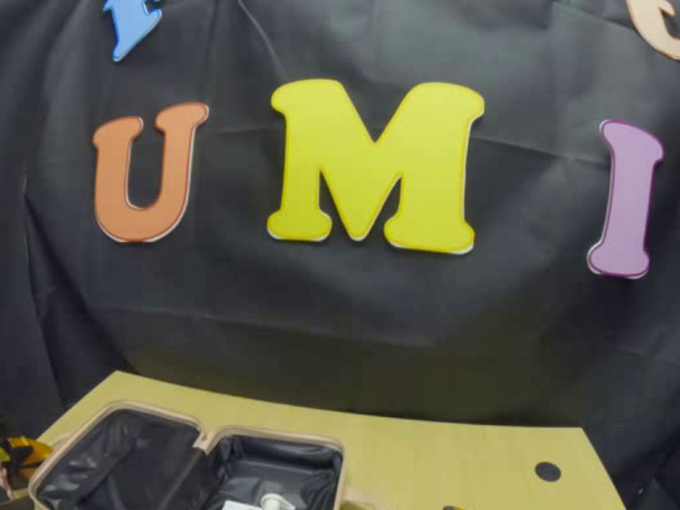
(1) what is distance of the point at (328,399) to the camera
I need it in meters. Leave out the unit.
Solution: 0.839
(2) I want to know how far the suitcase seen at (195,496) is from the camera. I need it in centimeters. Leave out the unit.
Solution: 47.8
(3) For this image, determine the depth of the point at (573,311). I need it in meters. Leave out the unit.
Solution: 0.718
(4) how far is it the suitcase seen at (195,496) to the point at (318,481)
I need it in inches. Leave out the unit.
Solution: 7.5
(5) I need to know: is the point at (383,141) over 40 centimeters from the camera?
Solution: yep
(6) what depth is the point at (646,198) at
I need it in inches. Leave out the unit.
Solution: 25.8
